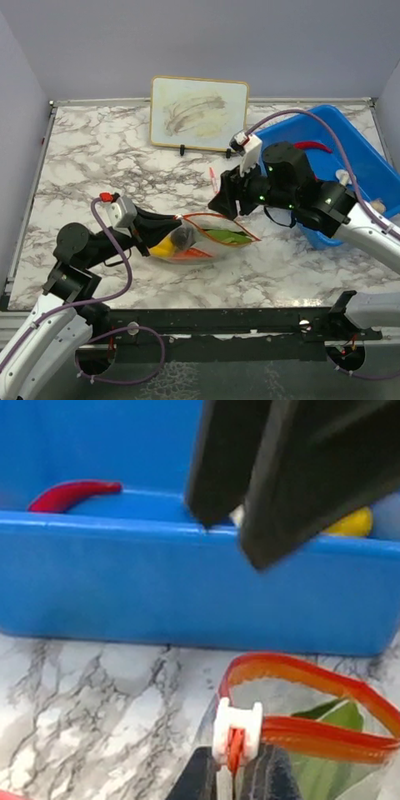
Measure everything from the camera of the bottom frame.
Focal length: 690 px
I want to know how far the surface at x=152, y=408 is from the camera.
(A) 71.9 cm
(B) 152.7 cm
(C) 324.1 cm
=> A
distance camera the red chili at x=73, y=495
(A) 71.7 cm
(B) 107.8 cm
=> A
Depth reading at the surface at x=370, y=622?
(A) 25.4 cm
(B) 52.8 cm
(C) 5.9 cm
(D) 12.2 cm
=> B
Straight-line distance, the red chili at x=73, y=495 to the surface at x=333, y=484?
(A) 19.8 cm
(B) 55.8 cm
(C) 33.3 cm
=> B
